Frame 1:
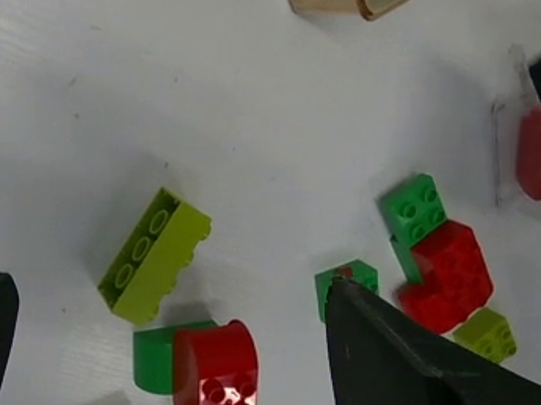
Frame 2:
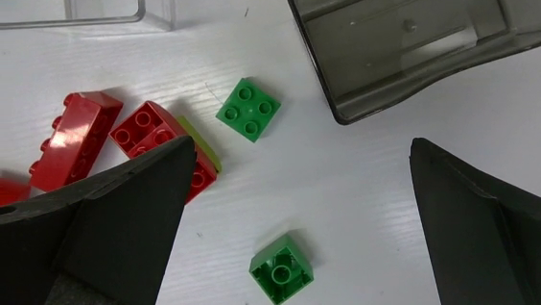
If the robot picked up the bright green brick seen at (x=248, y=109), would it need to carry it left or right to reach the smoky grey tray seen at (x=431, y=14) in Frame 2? Right
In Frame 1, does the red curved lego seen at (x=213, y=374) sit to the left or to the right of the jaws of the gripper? Right
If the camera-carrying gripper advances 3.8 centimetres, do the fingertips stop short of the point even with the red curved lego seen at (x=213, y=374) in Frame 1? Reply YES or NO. YES
